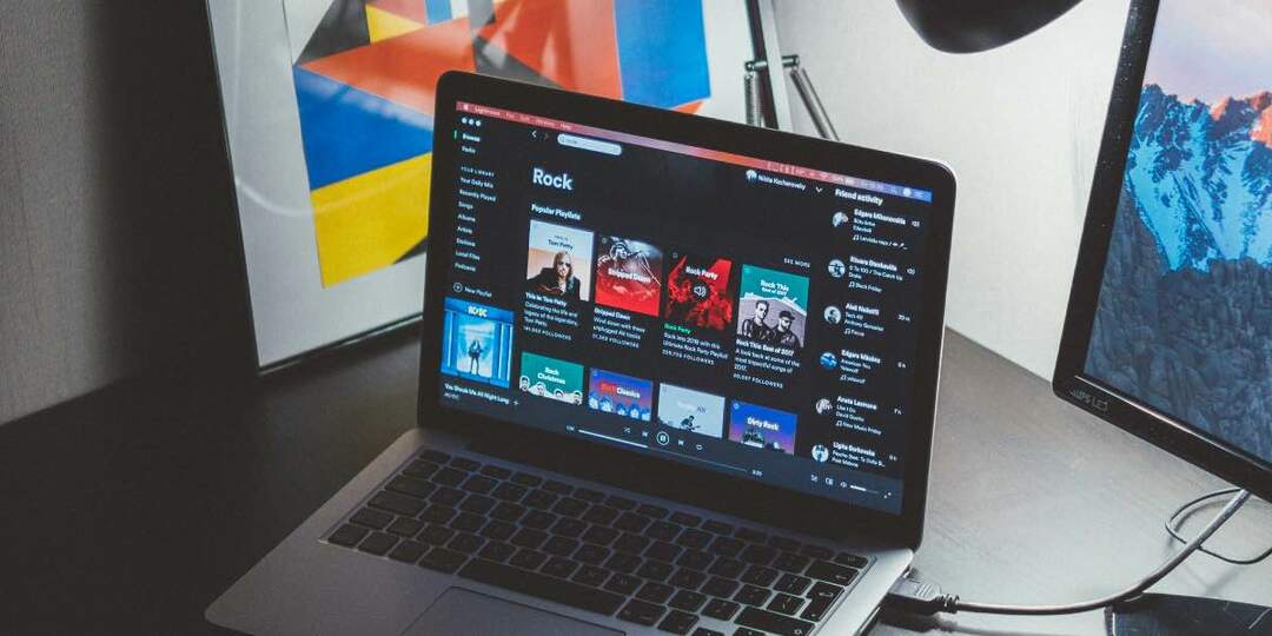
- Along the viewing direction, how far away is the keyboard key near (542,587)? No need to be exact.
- 1.2 m
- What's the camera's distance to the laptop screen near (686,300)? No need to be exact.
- 1.2 m
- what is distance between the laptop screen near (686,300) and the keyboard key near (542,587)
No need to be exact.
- 0.2 m
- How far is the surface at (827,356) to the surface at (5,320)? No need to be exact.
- 0.5 m
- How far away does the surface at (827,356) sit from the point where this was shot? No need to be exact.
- 1.2 m
